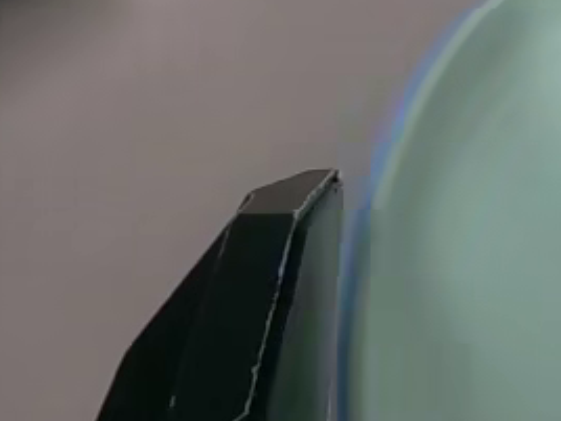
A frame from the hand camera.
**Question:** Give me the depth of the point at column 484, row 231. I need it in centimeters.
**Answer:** About 14.5 centimeters from the camera.

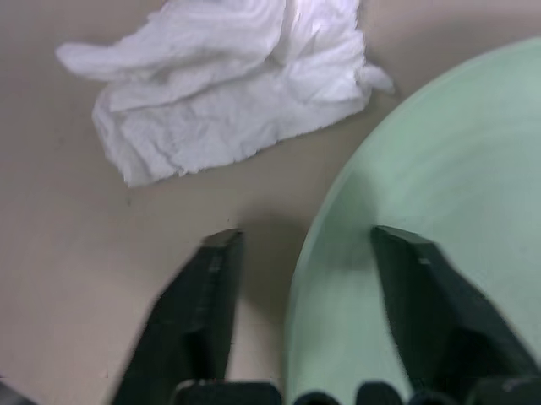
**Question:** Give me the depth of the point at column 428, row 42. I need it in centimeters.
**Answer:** About 11.6 centimeters from the camera.

